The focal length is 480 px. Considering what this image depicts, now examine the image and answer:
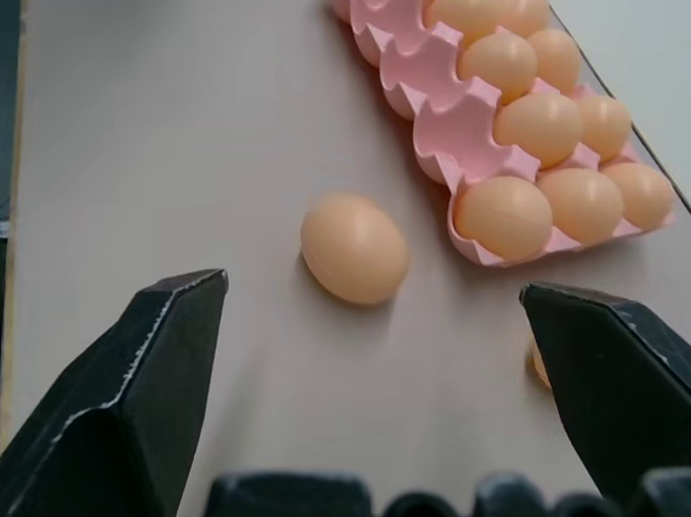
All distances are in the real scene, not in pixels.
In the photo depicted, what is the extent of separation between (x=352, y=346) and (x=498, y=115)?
0.478 ft

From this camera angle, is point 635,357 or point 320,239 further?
point 320,239

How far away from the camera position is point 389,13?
282mm

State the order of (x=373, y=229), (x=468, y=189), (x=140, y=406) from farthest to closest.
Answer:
(x=468, y=189) > (x=373, y=229) > (x=140, y=406)

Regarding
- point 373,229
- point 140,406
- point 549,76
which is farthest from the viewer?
point 549,76

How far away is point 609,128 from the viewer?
253 mm

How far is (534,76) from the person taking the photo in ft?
0.857

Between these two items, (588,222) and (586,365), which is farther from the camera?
(588,222)

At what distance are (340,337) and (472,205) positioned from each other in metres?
0.081

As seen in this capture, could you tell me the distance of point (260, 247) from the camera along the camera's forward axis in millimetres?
197

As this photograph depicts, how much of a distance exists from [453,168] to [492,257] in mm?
45

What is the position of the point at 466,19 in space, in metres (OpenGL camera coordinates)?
(0.068, 0.134, -0.267)

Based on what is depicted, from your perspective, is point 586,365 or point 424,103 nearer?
point 586,365

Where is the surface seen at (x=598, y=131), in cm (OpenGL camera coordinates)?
(13.5, 6.8, -25.3)

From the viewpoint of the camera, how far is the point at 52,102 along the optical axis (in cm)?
21.1

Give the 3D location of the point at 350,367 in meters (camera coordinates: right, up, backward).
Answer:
(0.002, -0.041, -0.179)

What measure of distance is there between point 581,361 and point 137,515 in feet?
0.240

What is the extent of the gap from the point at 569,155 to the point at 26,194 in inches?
9.63

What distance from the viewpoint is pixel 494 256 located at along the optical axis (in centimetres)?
20.3

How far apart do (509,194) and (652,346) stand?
145 millimetres

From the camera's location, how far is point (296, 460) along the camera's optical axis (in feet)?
0.514

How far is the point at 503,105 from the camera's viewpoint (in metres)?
0.255

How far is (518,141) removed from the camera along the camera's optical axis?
236 millimetres
